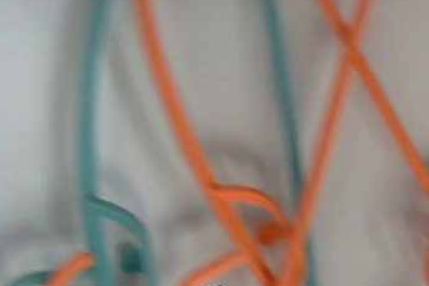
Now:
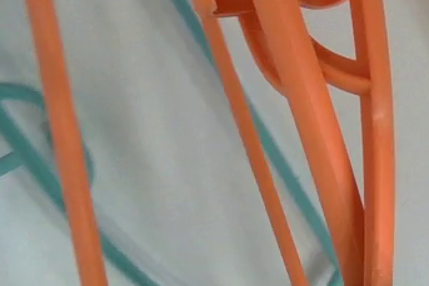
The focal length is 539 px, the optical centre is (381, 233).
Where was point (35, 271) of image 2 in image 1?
out of view
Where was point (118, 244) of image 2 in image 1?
out of view
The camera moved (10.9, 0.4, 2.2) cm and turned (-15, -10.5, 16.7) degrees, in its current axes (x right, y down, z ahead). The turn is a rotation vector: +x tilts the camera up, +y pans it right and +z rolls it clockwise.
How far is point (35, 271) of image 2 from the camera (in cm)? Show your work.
In image 1: out of view, so can't triangulate
Depth ≈ 26.5 cm
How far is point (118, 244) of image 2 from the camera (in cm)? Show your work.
In image 1: out of view, so can't triangulate
Depth ≈ 26.6 cm
